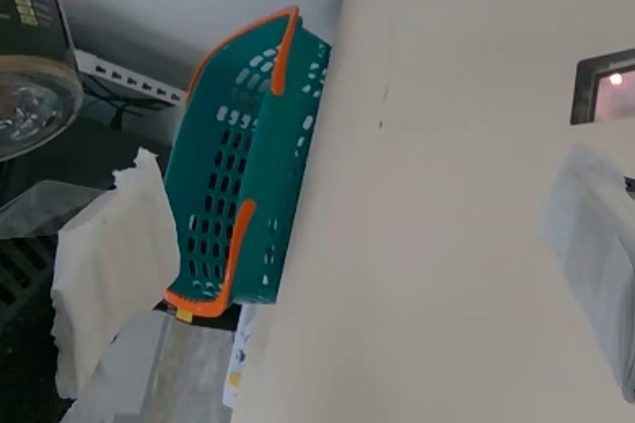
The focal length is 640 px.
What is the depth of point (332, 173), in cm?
69.5
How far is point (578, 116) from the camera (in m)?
0.462
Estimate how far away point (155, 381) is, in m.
2.662
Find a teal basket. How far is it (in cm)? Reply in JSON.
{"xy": [264, 165], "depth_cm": 71.8}
